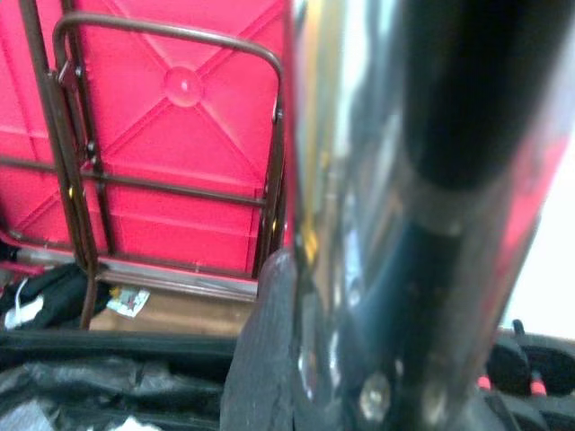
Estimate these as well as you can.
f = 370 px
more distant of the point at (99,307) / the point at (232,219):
point at (99,307)
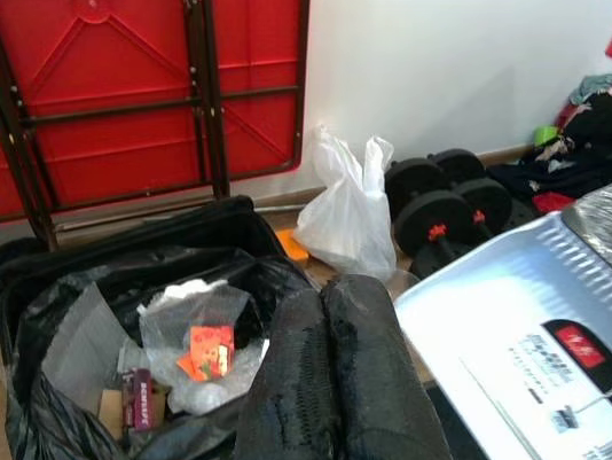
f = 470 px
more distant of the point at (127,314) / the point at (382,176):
point at (382,176)
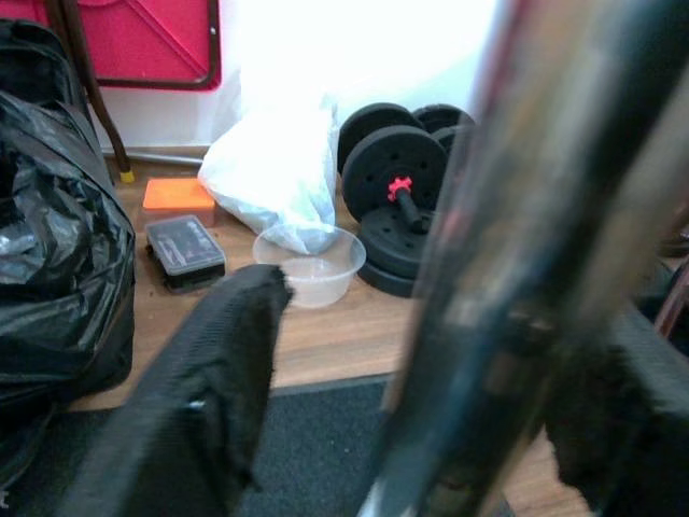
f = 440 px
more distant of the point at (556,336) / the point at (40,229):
point at (40,229)
